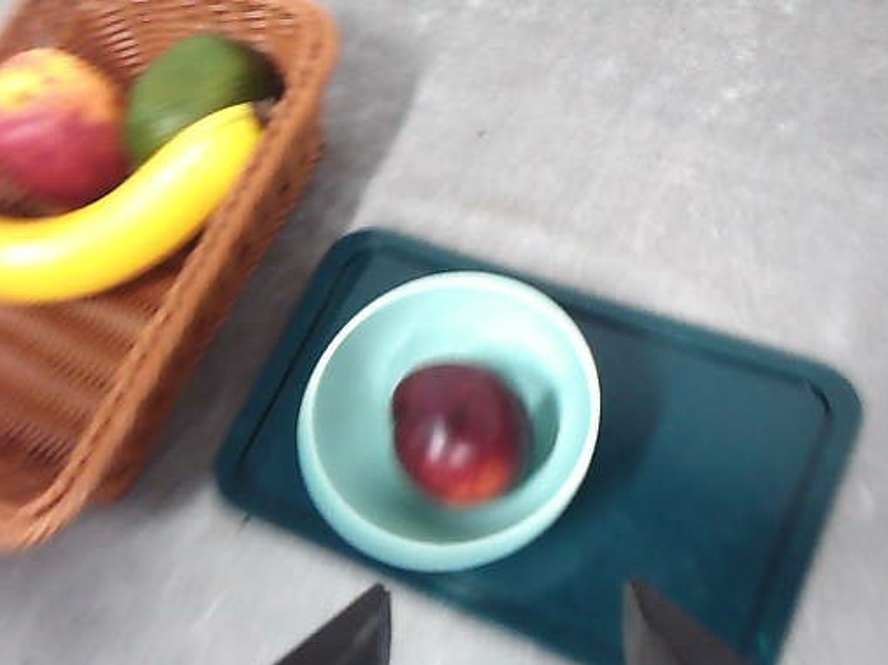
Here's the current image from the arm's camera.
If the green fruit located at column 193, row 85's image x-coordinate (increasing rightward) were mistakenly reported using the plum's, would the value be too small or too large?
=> too large
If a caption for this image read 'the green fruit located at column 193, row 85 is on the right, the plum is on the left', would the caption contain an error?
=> yes
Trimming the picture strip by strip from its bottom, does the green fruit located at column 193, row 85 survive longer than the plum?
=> yes
